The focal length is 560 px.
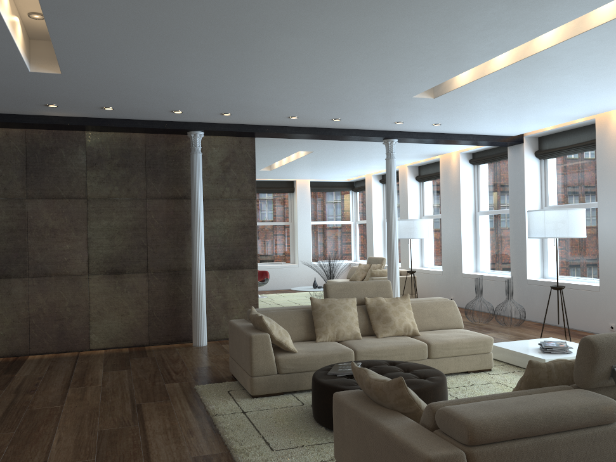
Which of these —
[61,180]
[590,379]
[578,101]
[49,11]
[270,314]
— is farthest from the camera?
[61,180]

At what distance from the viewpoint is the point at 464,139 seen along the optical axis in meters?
8.82

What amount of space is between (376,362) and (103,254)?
4326 millimetres

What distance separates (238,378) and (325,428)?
1482mm

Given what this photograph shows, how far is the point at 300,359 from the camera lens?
511cm

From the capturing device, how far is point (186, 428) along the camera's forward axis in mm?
4285

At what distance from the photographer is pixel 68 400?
5.11 meters

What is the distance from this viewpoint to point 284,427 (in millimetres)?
4215

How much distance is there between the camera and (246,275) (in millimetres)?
8082

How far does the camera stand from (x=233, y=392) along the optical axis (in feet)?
17.0

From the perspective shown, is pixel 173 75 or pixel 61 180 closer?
pixel 173 75

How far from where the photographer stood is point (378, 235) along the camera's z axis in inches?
574

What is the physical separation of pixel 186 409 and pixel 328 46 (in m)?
3.26

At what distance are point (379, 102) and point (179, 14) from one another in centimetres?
323

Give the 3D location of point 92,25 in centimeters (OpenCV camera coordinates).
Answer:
(-154, -147, 402)

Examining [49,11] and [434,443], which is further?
[49,11]

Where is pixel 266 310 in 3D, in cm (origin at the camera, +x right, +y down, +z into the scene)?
(-43, 82, 582)

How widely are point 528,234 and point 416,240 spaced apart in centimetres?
550

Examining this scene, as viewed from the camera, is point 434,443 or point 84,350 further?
point 84,350

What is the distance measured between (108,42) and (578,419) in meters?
4.05

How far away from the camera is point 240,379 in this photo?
5.34m

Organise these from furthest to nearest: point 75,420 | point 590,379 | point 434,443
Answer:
1. point 75,420
2. point 590,379
3. point 434,443

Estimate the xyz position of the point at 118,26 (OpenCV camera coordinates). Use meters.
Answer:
(-1.36, -1.48, 4.05)
